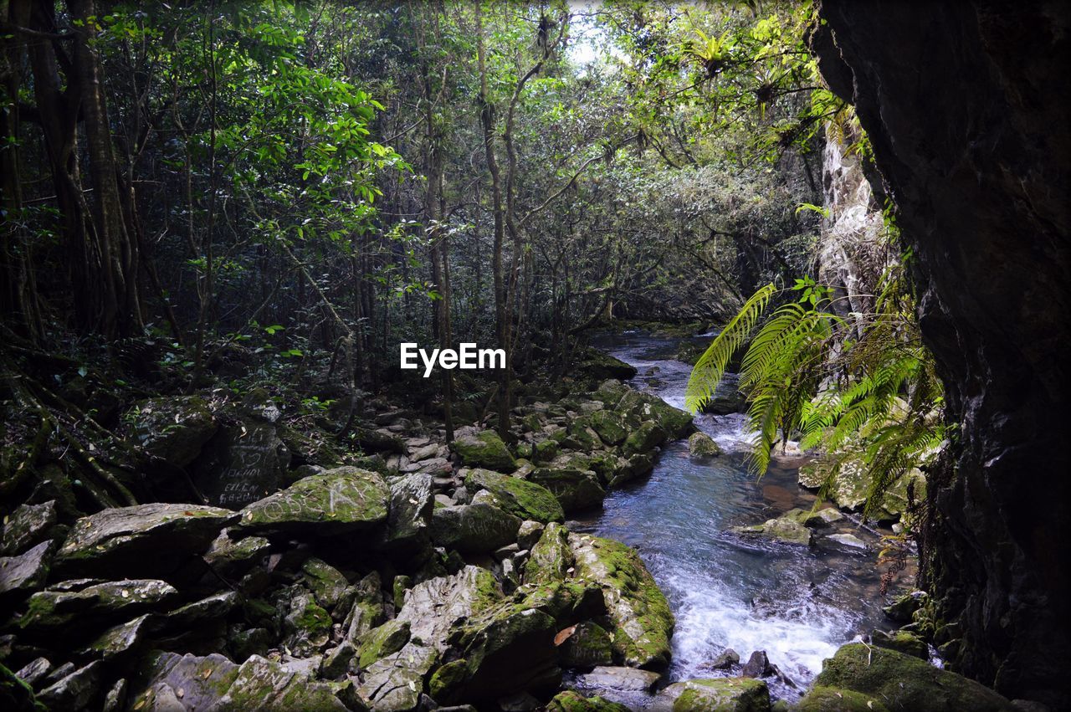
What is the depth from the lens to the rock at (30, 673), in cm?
297.2
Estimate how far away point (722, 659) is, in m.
4.91
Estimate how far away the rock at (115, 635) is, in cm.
329.3
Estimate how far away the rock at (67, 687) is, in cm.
293.0
